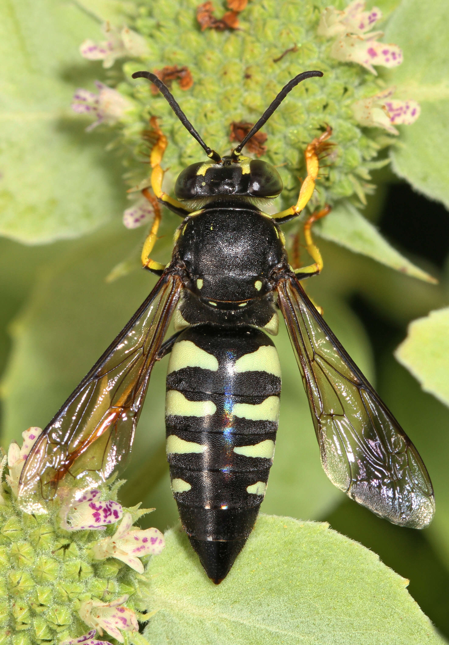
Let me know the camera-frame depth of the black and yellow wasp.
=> 0.040 m
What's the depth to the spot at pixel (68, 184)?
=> 0.054 m
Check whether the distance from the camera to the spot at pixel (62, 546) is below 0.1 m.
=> yes
